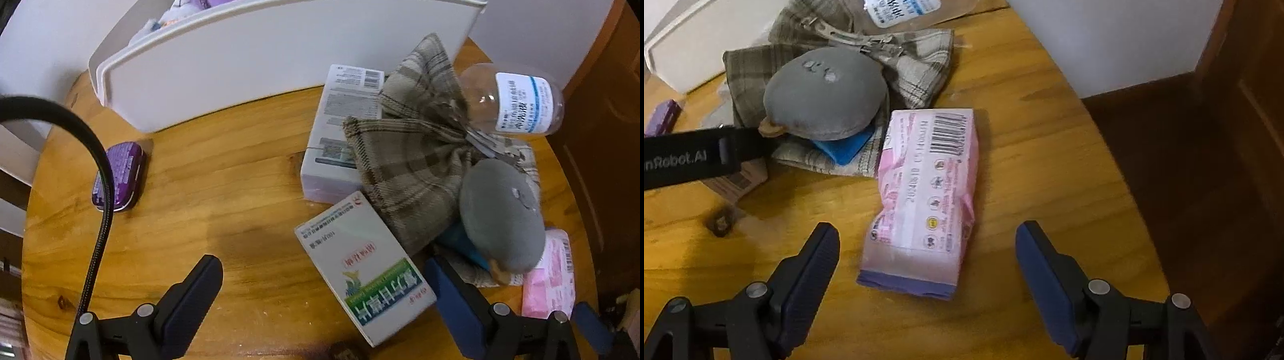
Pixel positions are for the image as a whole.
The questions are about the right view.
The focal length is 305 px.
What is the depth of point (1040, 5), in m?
0.597
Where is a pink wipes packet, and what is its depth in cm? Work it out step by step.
Position in the image: (925, 193)
Edge pixels: (878, 189), (974, 208)
Size in the image = √((974 − 878)² + (208 − 189)²) = 98 px
Actual size ≈ 4.3 cm
Depth = focal length × actual size ÷ size in the image = 305 × 4.3 ÷ 98 = 13.4 cm
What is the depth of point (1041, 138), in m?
0.152
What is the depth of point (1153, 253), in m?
0.105
